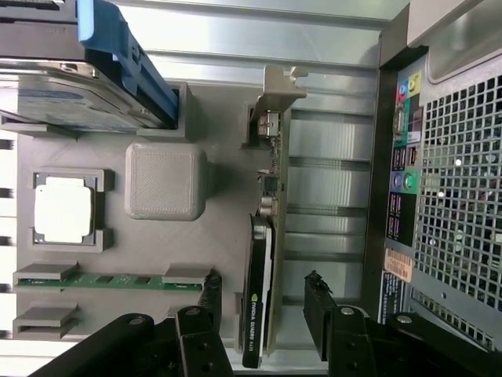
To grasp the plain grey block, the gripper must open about 1.2 inches.
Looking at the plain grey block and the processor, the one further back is the processor.
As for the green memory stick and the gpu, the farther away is the green memory stick.
